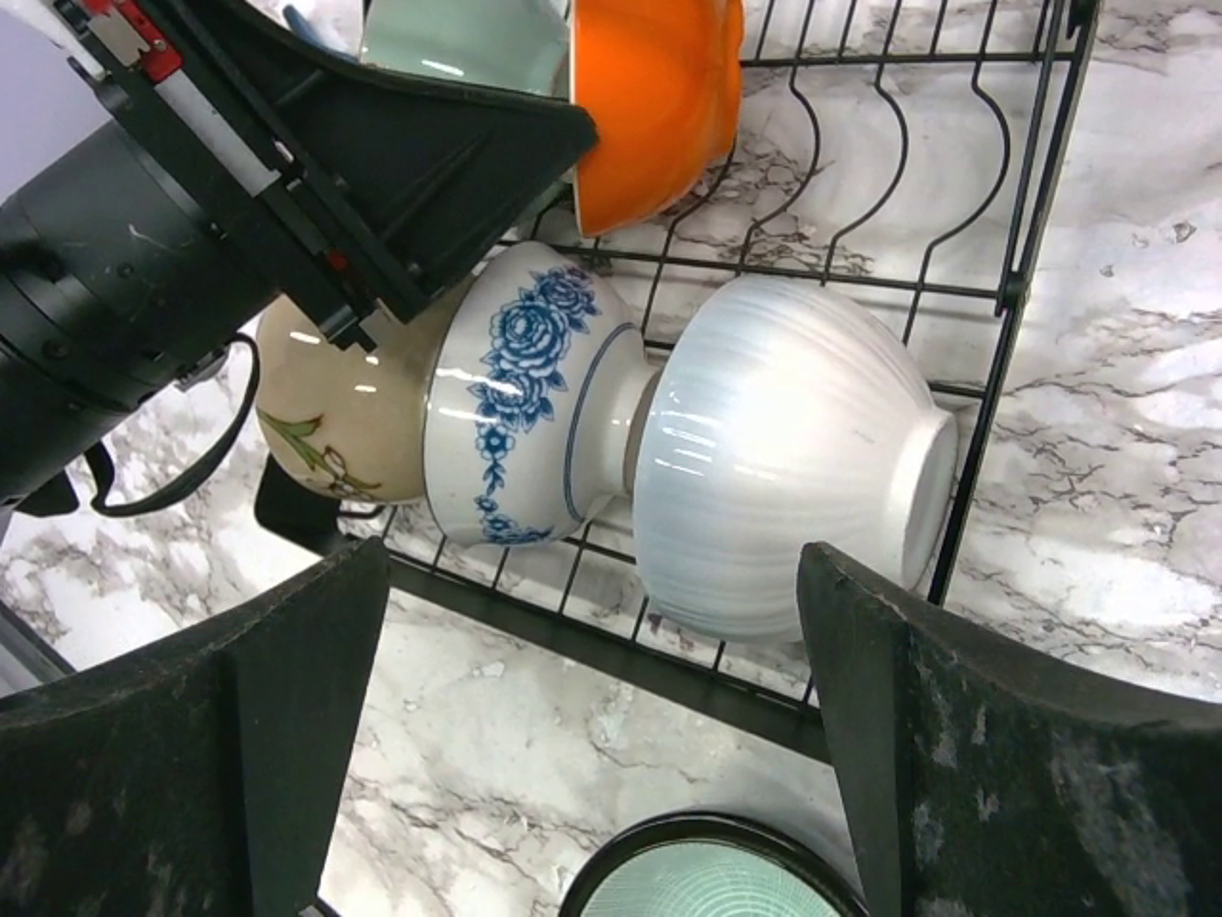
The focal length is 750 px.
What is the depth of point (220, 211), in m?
0.172
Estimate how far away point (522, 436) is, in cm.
23.8
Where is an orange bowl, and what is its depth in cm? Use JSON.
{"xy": [655, 75], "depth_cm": 24.2}
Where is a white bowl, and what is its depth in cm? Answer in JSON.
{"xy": [795, 428], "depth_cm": 19.1}
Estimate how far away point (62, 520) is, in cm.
53.5
